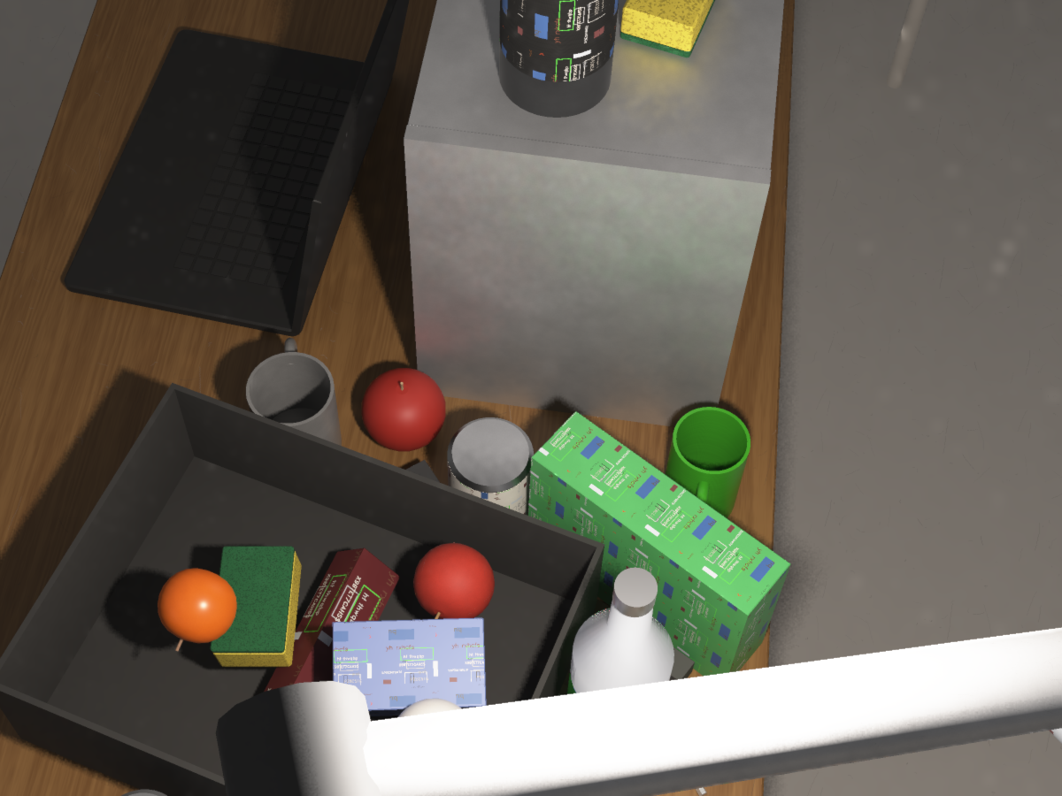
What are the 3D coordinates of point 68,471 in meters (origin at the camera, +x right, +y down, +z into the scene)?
(-0.424, 0.068, 1.514)

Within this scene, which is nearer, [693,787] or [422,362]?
[693,787]

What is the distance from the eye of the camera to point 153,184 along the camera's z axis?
167.8 centimetres

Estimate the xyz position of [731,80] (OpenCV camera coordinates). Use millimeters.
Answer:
(158, -249, 1298)

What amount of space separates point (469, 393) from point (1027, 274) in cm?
148.8

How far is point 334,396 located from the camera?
146.1cm

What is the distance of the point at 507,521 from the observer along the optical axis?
4.524 feet

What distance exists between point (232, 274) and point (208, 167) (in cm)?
14.0

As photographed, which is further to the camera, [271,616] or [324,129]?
[324,129]

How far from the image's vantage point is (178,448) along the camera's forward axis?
1.478 m

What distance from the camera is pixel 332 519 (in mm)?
1492

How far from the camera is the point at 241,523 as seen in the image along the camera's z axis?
1.487 meters

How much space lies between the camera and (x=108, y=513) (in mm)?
1379

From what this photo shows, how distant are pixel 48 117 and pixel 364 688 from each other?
185.9 centimetres

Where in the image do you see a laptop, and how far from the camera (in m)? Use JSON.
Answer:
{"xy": [236, 179], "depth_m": 1.683}

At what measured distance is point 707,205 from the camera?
1275mm

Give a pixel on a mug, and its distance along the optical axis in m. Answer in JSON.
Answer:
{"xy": [710, 450], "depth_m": 1.507}

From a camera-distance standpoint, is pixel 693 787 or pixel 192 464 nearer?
pixel 693 787

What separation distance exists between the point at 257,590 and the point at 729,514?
0.435m
